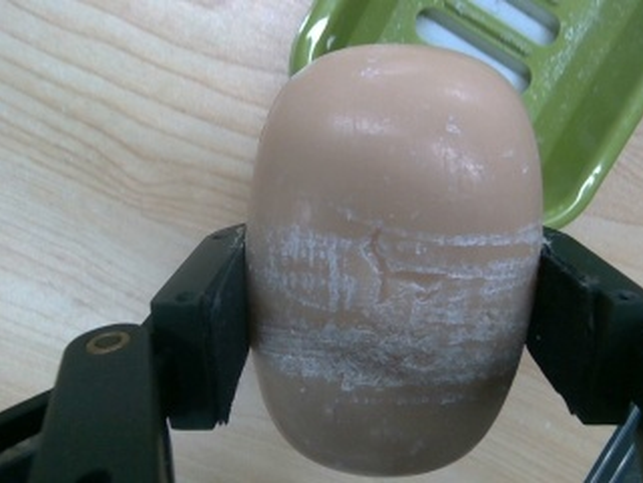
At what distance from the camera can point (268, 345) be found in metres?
0.082

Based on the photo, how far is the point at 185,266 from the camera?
7.9cm

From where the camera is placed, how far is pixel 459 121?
0.066 meters

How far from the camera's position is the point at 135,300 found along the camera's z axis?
0.164 metres

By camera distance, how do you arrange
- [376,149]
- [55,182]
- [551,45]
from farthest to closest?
[55,182] → [551,45] → [376,149]

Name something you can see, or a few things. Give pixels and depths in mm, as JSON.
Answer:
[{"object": "green slotted soap dish", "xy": [575, 91], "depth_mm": 134}, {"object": "beige soap bar", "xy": [394, 250], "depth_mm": 69}]

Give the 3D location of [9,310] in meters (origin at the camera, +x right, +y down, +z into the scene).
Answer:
(-0.112, 0.025, 0.167)

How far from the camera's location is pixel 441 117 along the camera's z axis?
0.066 metres

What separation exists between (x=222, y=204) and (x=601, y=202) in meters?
0.138

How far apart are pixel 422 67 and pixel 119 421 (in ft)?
0.213

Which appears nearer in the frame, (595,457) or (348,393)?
(348,393)

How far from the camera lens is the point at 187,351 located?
0.223ft

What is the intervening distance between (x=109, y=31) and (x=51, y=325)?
0.343ft

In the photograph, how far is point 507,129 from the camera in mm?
69

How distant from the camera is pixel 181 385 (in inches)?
2.72

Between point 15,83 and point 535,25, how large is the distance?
0.170 m

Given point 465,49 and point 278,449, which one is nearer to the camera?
point 465,49

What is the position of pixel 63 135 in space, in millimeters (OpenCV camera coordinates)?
(-86, -35, 153)
